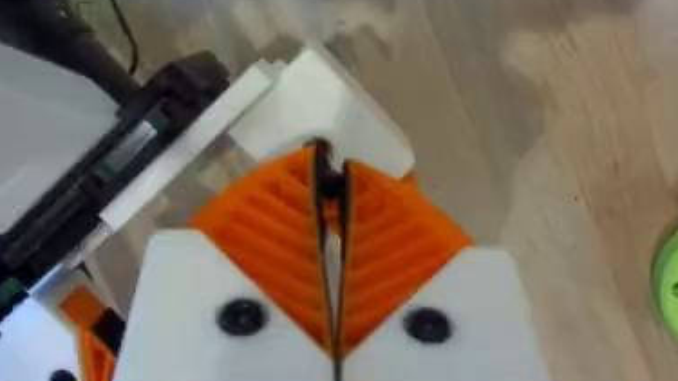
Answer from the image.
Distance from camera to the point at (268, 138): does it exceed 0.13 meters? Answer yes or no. Yes.
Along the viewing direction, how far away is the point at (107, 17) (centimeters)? Roughly 38.8 centimeters from the viewpoint.
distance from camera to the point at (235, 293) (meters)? 0.143 meters.
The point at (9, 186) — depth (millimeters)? It's 191 millimeters away.
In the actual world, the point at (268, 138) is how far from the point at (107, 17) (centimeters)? Somewhere around 22.4 centimeters.
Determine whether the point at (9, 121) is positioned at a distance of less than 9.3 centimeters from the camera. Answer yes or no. No.
